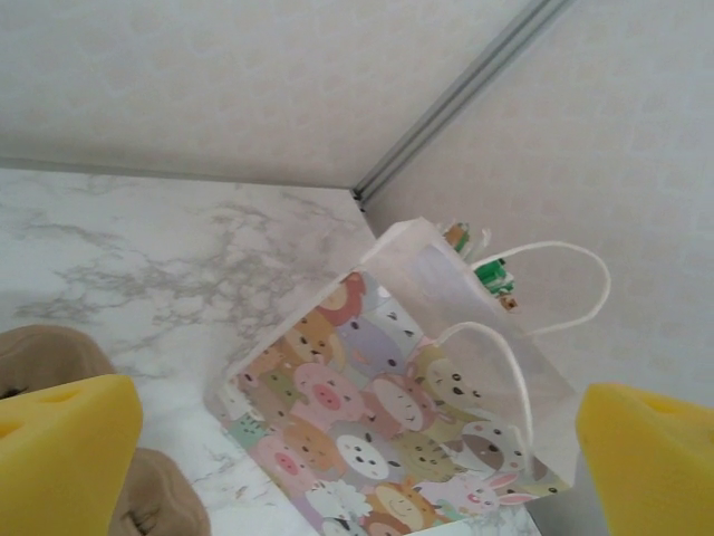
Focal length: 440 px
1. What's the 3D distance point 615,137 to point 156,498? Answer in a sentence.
The direct distance between point 615,137 and point 156,498 works out to 69.1 centimetres.
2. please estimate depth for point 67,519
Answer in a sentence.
The z-distance from the camera to point 67,519 is 7.4 centimetres.
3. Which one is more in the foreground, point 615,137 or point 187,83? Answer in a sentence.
Checking point 615,137 against point 187,83, the one with less depth is point 187,83.
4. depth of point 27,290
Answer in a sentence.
In camera coordinates, point 27,290 has a depth of 39.9 centimetres.
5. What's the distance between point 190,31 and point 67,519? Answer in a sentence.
Between point 190,31 and point 67,519, the distance is 47.2 centimetres.
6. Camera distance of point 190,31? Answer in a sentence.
The range from the camera to point 190,31 is 43.7 centimetres.
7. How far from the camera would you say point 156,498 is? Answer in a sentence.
Point 156,498 sits 32.0 centimetres from the camera.
